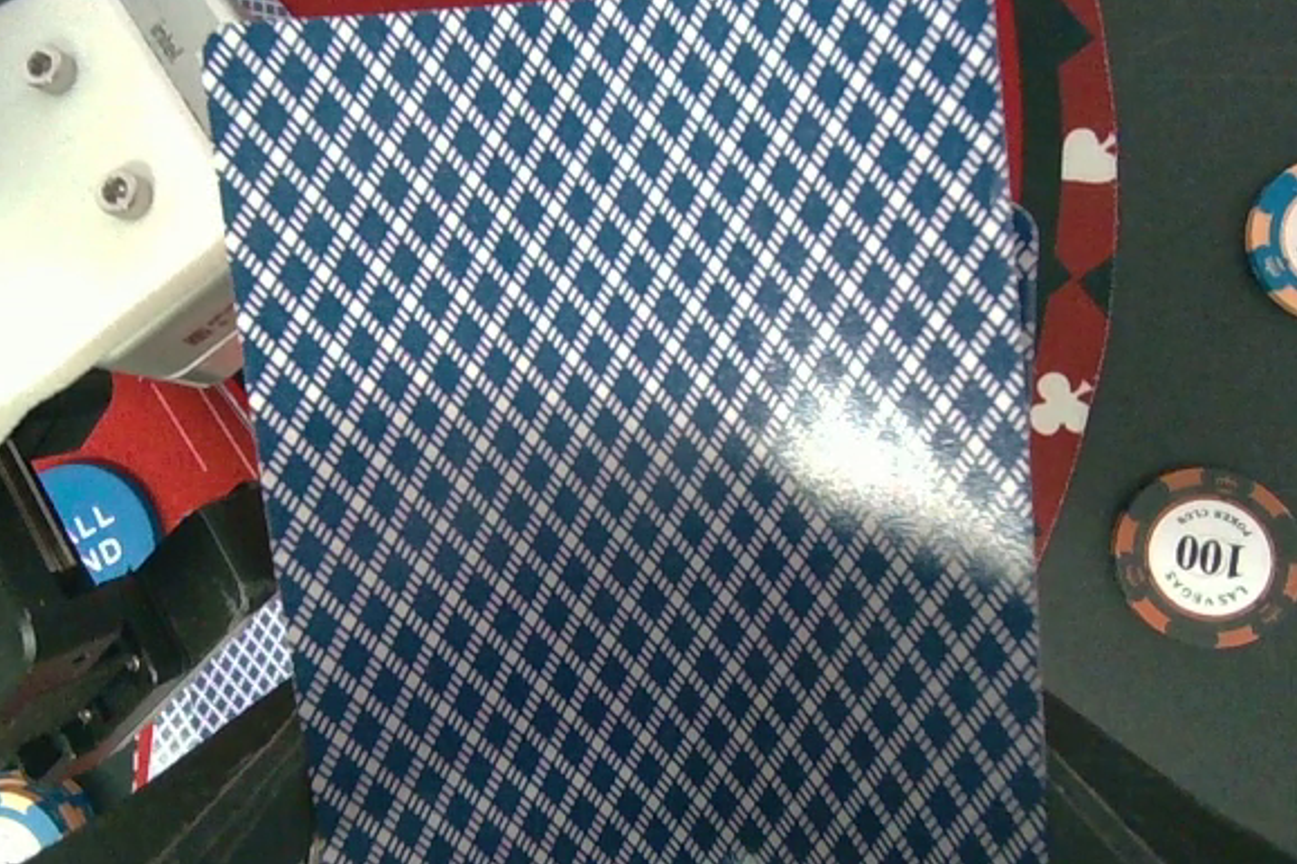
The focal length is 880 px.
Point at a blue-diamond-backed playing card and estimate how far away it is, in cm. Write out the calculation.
Pixel: (629, 301)
Edge pixels: (266, 480), (1025, 411)
Size in pixels = sqrt((1025 - 266)^2 + (480 - 411)^2) = 762 px
Physical size ≈ 5.9 cm
Distance from the camera = focal length * physical size / size in pixels = 880 * 5.9 / 762 = 6.8 cm
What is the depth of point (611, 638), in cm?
7.0
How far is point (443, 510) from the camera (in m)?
0.070
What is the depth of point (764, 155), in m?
0.065
